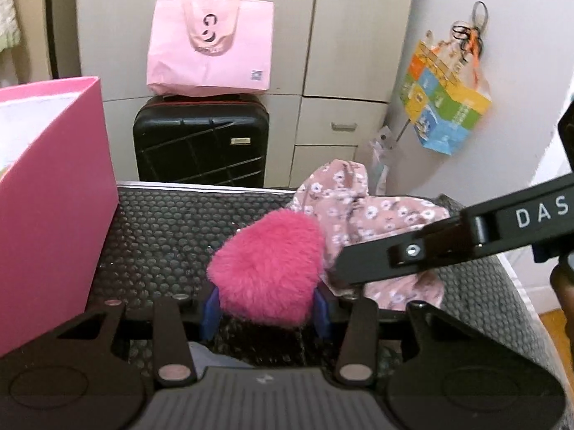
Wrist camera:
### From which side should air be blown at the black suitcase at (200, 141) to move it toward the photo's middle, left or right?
Left.

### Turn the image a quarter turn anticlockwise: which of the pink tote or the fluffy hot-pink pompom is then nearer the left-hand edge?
The pink tote.

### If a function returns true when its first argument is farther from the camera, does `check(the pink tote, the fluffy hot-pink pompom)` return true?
Yes.

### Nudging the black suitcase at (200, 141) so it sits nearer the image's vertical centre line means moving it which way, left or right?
Right.

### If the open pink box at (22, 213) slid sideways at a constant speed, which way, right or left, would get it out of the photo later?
Right.

